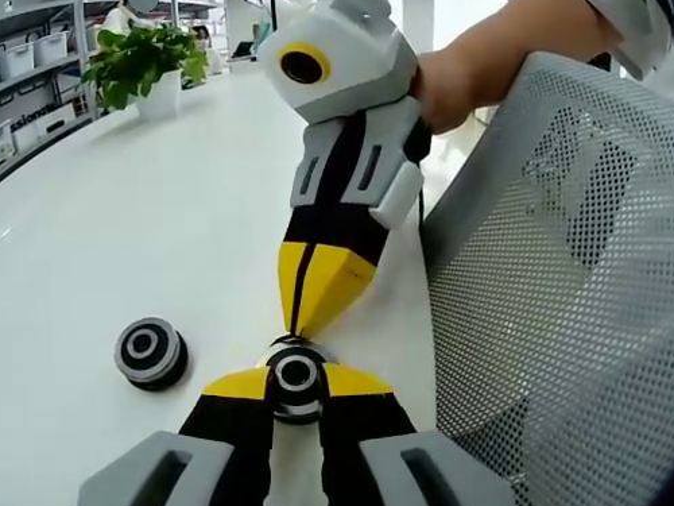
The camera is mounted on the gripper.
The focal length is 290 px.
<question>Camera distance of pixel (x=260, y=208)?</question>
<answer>Roughly 25.9 centimeters.</answer>
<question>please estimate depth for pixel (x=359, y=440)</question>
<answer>Roughly 6.4 centimeters.</answer>
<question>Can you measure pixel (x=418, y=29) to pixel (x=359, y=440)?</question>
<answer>Roughly 588.1 centimeters.</answer>
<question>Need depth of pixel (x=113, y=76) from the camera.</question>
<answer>Roughly 44.7 centimeters.</answer>
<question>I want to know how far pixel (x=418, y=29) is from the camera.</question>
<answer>Roughly 392.9 centimeters.</answer>
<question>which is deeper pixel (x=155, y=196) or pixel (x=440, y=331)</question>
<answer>Pixel (x=155, y=196).</answer>
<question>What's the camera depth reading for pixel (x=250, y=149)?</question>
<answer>Roughly 38.1 centimeters.</answer>
